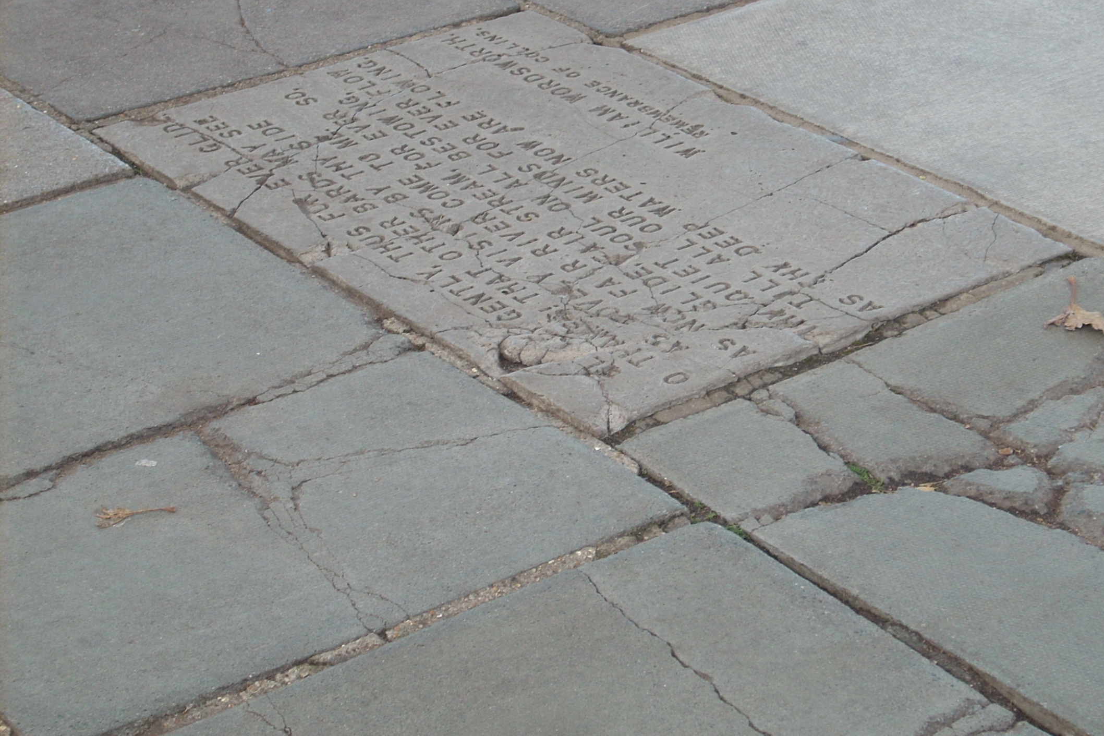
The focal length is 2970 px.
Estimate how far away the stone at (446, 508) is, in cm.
262.8
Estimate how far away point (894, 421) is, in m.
2.68
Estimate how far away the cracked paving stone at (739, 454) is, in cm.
265.7
